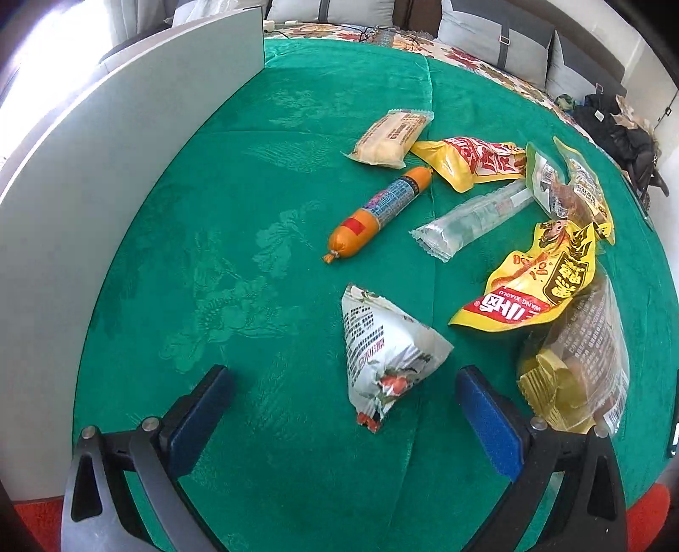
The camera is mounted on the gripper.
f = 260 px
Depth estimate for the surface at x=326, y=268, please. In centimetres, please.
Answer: 13.5 centimeters.
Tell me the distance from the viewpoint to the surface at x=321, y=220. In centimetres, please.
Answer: 14.7 centimeters.
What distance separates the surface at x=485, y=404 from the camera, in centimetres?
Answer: 8.0 centimeters.
